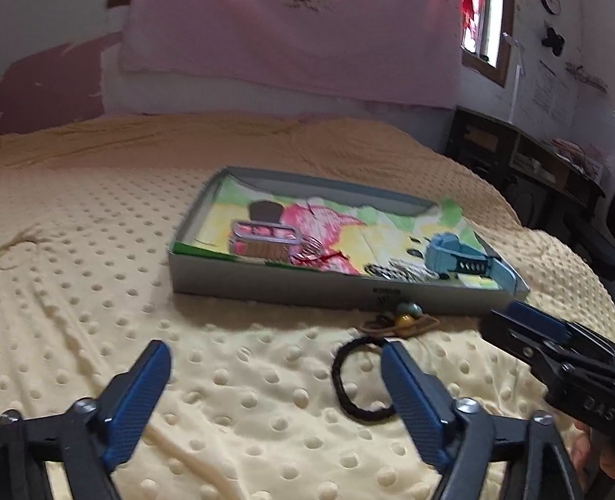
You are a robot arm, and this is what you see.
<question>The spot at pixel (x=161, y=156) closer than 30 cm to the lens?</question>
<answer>no</answer>
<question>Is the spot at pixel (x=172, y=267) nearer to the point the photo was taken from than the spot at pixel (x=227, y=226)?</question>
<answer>yes</answer>
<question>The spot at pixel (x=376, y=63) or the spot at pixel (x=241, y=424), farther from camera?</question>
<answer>spot at pixel (x=376, y=63)</answer>
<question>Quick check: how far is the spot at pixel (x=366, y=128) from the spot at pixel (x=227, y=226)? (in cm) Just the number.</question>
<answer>73.9</answer>
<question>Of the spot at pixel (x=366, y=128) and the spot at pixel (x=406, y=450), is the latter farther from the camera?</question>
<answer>no</answer>
